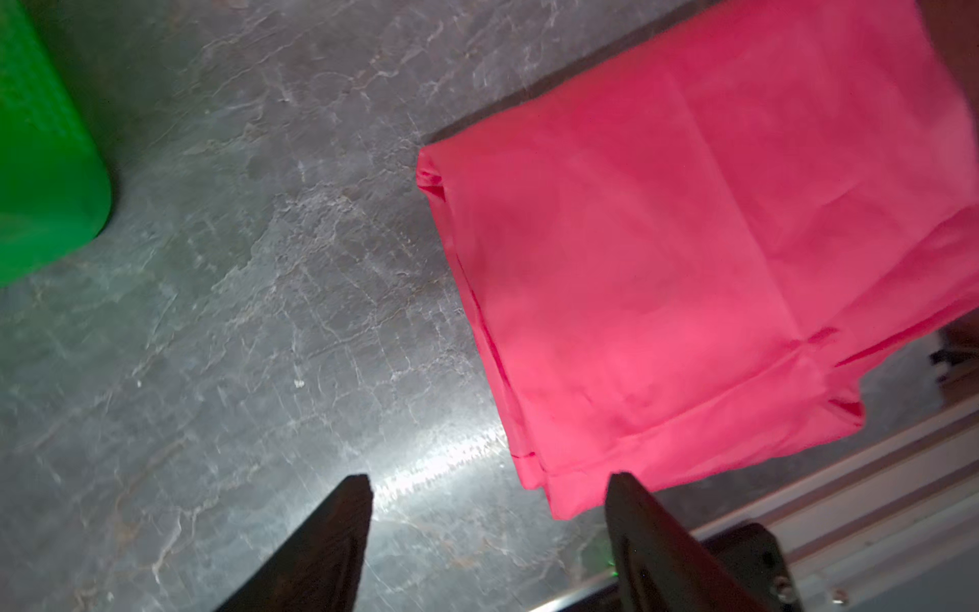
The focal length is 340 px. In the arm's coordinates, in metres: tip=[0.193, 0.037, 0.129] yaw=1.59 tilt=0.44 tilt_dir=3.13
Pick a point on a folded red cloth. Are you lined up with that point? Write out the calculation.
Folded red cloth: at (689, 266)
Going straight down, the gripper lands at: (482, 382)
Gap right in the picture ≈ 0.104 m
Gap up in the picture ≈ 0.067 m
Picture right, in the arm's axes = (cos(yaw), sin(yaw)) = (cos(1.59), sin(1.59)) = (-0.019, 1.000)
Picture up, in the arm's axes = (-sin(yaw), cos(yaw)) = (-1.000, -0.019)
Move = gap right * picture right + gap up * picture up = 0.104 * (-0.019, 1.000) + 0.067 * (-1.000, -0.019) = (-0.069, 0.103) m
New position = tip + move = (0.193, 0.037) + (-0.069, 0.103) = (0.124, 0.140) m
Length of the move = sqrt((-0.069)^2 + 0.103^2) = 0.124 m
Lined up (within 0.02 m)? 0.124 >= 0.02, so no
